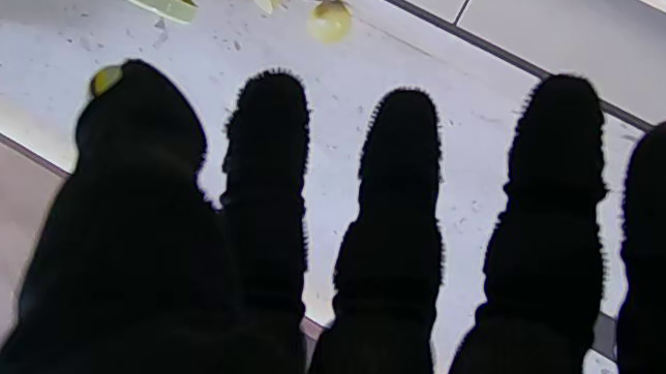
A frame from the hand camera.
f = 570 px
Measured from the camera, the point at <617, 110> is 491 mm away.
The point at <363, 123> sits 551 mm from the camera.
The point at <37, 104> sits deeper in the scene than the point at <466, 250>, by 92 mm.
